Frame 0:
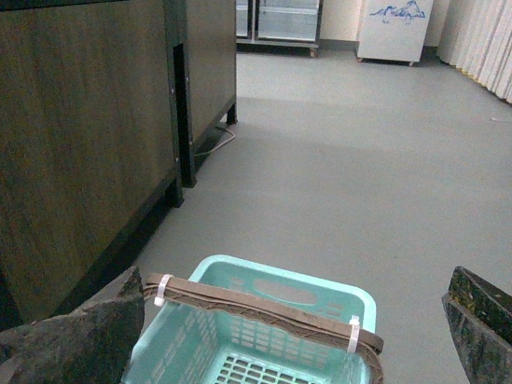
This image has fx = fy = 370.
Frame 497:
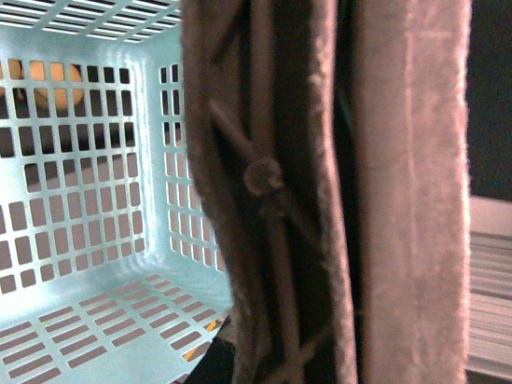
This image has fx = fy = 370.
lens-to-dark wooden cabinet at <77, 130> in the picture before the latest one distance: 58.2 centimeters
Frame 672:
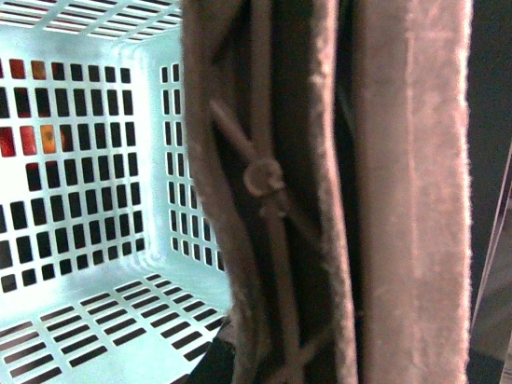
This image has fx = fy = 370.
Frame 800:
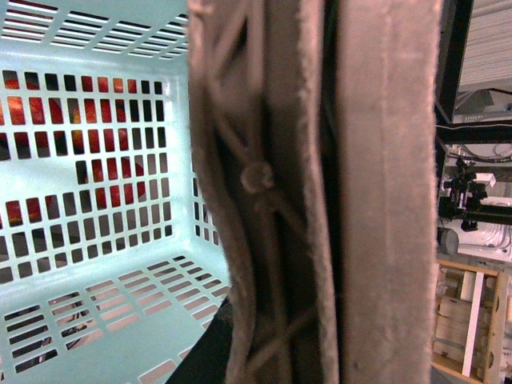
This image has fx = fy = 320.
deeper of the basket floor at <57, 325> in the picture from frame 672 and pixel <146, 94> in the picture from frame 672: pixel <146, 94> in the picture from frame 672
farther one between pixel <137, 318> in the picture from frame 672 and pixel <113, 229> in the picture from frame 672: pixel <113, 229> in the picture from frame 672
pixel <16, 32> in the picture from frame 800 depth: 18.9 centimeters
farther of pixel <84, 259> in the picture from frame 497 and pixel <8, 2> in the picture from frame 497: pixel <84, 259> in the picture from frame 497
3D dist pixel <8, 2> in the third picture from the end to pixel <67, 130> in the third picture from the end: 10.4 centimeters
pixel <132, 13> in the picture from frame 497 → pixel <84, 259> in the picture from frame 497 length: 21.2 centimeters
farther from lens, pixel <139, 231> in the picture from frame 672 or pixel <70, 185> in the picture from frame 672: pixel <139, 231> in the picture from frame 672
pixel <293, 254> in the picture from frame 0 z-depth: 86.6 centimeters
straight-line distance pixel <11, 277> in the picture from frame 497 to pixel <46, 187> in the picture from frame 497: 7.6 centimeters
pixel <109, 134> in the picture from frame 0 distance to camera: 67.9 centimeters
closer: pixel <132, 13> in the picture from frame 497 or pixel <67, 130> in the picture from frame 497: pixel <132, 13> in the picture from frame 497
